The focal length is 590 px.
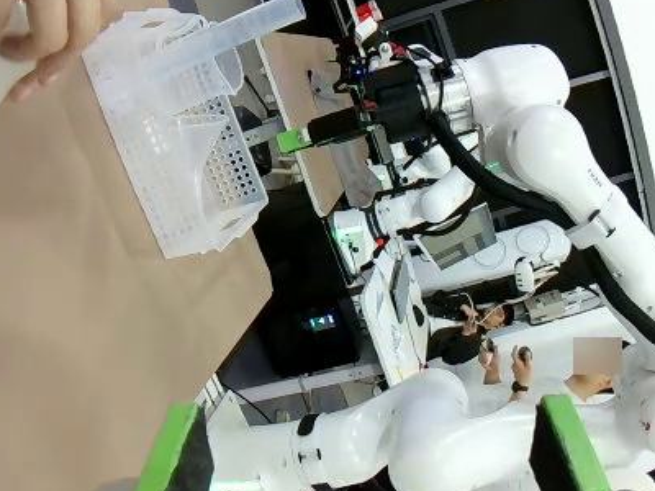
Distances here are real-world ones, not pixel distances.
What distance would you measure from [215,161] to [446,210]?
3.584 feet

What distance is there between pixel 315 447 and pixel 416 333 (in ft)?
5.975

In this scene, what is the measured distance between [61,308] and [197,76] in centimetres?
38.2

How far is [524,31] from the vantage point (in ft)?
14.361

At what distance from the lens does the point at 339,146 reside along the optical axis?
228.9 centimetres

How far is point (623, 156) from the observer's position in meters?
4.498

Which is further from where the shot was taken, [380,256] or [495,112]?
[380,256]

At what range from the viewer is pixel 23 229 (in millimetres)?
470

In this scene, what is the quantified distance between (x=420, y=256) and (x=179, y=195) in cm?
263.8

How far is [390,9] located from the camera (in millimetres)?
4539

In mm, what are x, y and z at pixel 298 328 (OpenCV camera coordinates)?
(-148, 418, 2978)

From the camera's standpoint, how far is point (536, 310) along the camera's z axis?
4.579 m

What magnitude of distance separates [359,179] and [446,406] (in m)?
1.693

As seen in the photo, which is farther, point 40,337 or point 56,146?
point 56,146

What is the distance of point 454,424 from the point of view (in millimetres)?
709

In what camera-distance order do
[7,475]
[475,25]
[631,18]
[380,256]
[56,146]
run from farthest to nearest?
[475,25], [631,18], [380,256], [56,146], [7,475]

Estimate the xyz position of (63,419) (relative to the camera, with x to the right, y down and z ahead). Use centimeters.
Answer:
(-22.3, 14.4, 44.8)

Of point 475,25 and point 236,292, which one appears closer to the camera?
point 236,292

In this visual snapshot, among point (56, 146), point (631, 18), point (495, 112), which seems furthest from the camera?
point (631, 18)

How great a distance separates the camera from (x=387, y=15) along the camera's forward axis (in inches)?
179.42

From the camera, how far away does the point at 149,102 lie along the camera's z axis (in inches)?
26.63

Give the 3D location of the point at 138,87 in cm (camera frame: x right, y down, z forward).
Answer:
(-20.7, -17.0, 60.7)

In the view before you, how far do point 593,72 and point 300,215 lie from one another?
3.308 meters
